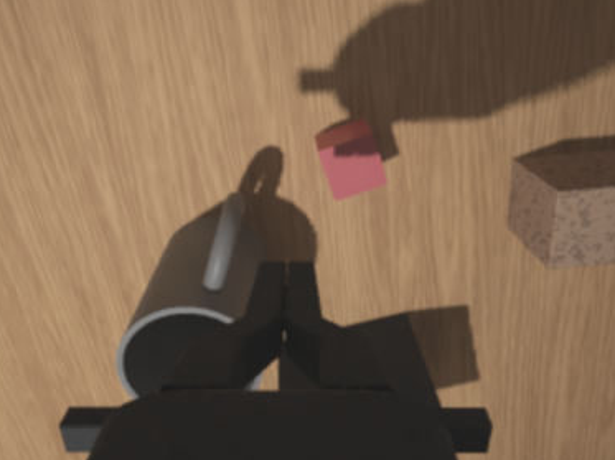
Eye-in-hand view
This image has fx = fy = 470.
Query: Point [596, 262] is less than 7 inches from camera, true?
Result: Nope.
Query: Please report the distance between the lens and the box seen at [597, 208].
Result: 9.4 inches.
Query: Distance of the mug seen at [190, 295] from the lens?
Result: 8.5 inches.
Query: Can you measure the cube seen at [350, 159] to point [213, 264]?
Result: 3.5 inches.
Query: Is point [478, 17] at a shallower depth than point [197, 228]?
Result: Yep.
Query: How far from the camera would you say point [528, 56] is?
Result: 9.9 inches.
